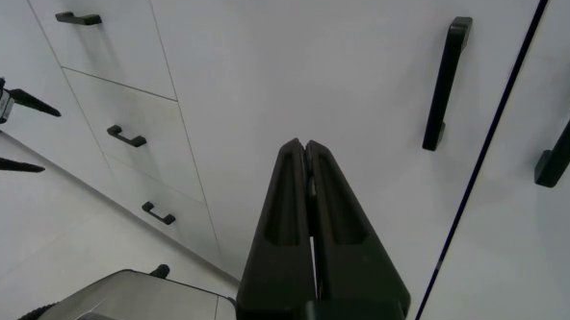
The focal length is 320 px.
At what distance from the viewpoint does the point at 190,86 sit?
1.410 ft

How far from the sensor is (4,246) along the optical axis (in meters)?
0.964

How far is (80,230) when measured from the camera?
3.181ft

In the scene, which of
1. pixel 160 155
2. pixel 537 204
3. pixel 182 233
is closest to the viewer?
pixel 537 204

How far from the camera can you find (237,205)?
53.1cm

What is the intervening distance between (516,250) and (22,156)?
1.668 m

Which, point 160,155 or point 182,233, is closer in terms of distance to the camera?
point 160,155

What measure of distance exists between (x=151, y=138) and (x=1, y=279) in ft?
2.410

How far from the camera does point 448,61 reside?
0.213m

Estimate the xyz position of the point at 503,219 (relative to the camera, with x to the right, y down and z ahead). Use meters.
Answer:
(0.197, 0.054, 0.284)

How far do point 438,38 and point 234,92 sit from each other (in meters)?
0.234

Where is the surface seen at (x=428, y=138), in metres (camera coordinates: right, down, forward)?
(0.116, -0.017, 0.254)

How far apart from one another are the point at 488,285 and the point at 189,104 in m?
0.431

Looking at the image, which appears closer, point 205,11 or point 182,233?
point 205,11

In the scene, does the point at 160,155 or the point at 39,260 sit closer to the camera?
the point at 160,155

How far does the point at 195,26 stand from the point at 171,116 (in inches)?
7.09

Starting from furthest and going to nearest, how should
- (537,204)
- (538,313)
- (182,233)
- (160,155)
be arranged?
(182,233)
(160,155)
(538,313)
(537,204)

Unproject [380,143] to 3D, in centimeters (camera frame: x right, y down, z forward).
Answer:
(9.4, -1.6, 30.9)

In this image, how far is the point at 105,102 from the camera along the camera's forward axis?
0.615 meters

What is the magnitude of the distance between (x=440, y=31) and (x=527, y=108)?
0.084 m

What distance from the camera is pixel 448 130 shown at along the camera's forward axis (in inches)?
10.45

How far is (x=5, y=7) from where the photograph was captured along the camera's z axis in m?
0.647

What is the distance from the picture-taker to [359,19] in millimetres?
255
